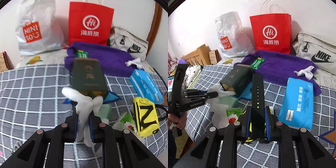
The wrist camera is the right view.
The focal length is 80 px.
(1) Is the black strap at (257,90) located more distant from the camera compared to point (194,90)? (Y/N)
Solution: N
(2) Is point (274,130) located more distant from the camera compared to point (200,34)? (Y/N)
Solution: N
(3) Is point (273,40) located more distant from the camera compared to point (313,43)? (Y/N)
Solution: Y
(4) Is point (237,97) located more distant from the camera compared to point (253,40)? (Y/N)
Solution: N
